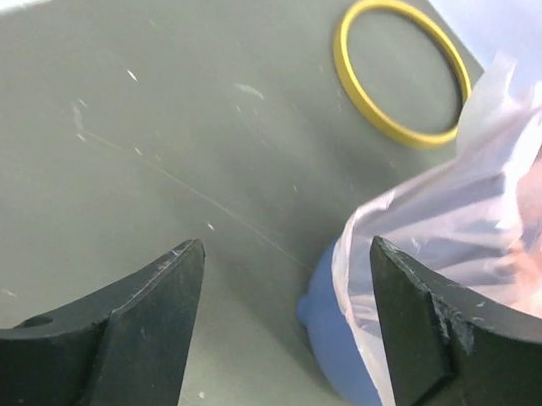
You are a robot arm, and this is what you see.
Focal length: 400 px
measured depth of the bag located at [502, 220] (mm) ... 184
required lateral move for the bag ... right
